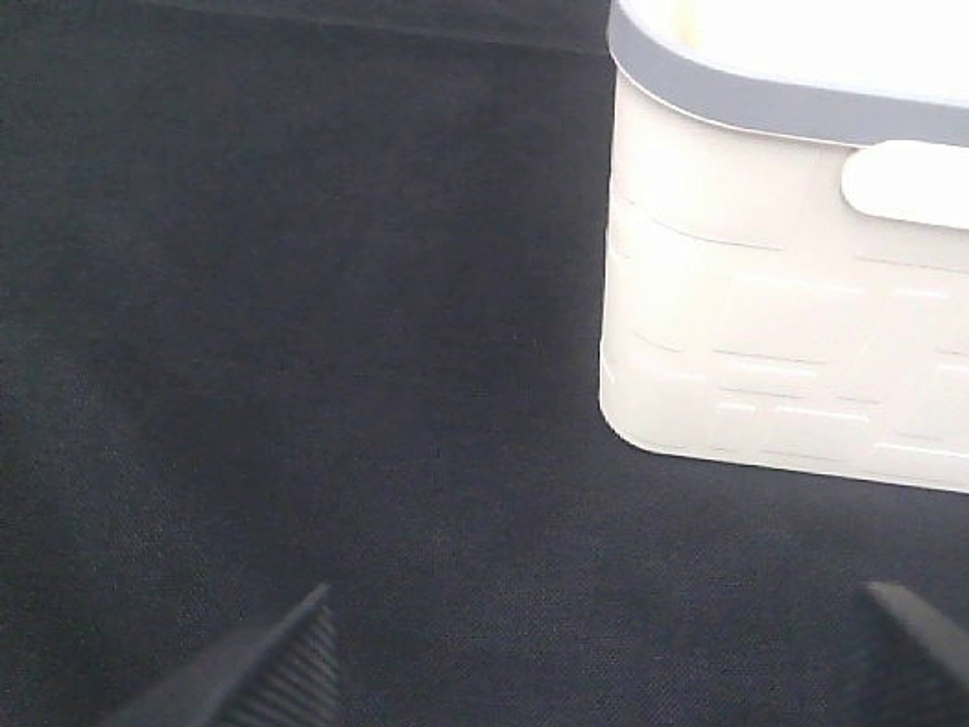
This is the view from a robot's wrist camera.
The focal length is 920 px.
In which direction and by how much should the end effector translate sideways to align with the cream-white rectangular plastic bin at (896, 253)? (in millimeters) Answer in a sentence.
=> Laterally, the cream-white rectangular plastic bin at (896, 253) lies away from the gripper tips by 109mm right.
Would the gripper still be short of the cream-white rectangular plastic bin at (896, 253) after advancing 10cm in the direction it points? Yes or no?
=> Yes.
